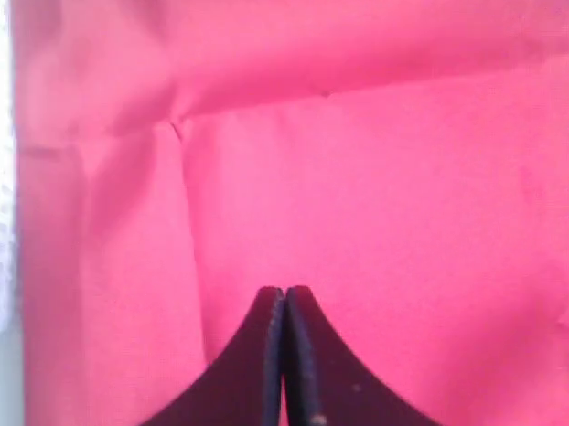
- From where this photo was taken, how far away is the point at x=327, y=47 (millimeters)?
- ~219 mm
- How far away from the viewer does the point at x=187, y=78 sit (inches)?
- ~9.0 in
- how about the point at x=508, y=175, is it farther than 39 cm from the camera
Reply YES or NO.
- NO
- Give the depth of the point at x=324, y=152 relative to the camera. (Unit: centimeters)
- ~22.1 cm
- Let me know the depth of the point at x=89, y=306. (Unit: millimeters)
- ~239 mm
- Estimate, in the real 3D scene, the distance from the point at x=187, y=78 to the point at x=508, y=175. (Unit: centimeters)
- ~16.3 cm
